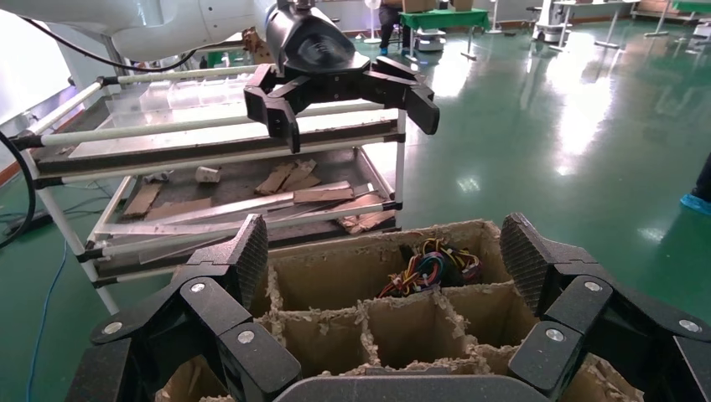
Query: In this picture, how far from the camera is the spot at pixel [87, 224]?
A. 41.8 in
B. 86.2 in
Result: B. 86.2 in
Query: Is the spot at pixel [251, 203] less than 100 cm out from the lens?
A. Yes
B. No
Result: B. No
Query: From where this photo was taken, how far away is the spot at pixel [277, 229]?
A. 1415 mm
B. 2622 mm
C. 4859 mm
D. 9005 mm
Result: A. 1415 mm
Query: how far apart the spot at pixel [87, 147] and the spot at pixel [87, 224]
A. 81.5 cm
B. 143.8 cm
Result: B. 143.8 cm
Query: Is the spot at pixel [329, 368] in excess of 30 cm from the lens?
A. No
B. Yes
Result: B. Yes
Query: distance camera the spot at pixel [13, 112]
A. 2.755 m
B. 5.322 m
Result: A. 2.755 m
